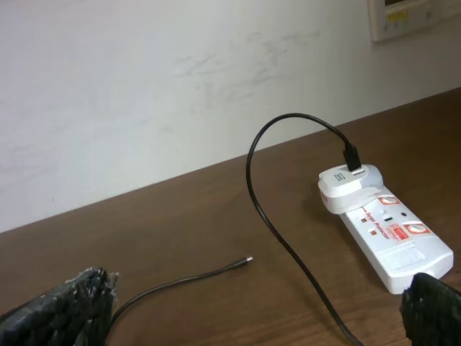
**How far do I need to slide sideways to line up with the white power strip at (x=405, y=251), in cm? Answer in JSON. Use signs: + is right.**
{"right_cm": 13.2}

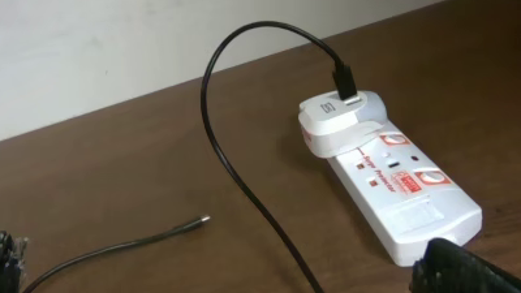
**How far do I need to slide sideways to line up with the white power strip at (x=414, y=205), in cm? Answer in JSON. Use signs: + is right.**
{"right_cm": 13.1}

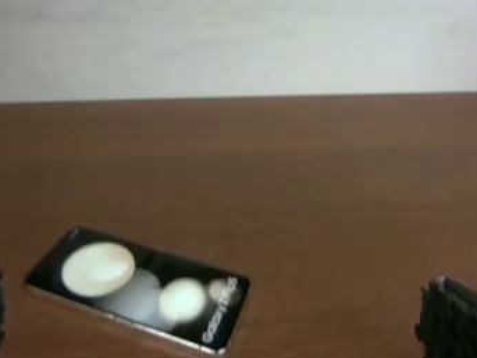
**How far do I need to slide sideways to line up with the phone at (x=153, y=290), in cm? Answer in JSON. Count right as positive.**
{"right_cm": -5.0}

